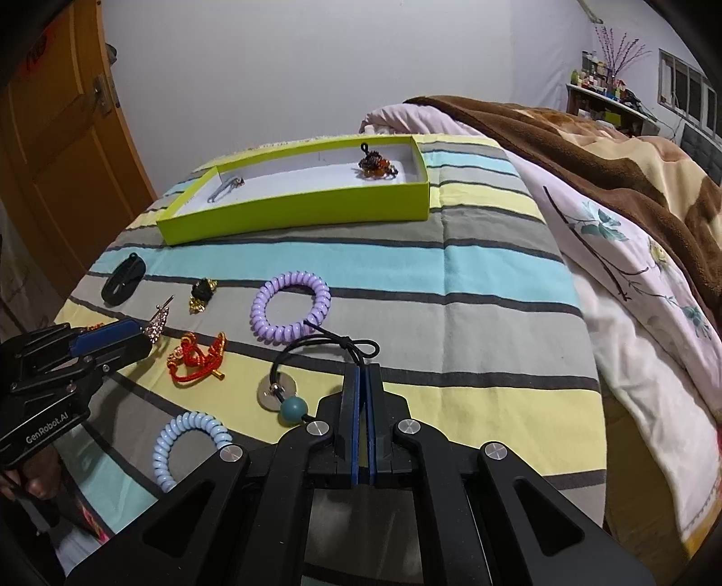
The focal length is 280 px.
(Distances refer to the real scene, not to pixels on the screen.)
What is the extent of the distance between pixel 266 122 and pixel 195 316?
127.7 centimetres

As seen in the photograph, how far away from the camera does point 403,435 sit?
0.075 meters

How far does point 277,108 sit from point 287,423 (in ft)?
4.505

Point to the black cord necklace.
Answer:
(316, 361)

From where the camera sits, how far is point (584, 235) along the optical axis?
279mm

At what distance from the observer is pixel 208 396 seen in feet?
0.448

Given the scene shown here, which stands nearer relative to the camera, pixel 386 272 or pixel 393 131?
pixel 386 272

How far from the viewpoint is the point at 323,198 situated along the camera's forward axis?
8.19 inches

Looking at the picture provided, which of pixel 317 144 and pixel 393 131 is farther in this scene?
pixel 393 131

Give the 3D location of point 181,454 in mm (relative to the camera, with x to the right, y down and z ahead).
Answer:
(-96, 82, 111)

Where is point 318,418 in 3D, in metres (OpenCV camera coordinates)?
(-0.014, 0.039, 0.089)

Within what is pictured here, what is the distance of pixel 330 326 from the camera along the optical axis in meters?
0.161

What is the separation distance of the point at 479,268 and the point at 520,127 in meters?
0.540

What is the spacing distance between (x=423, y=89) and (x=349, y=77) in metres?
0.406

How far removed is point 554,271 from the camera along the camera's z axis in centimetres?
16.3

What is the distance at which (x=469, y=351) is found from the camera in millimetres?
136

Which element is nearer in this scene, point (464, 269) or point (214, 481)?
point (214, 481)

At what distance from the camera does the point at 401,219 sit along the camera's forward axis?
21.9 centimetres
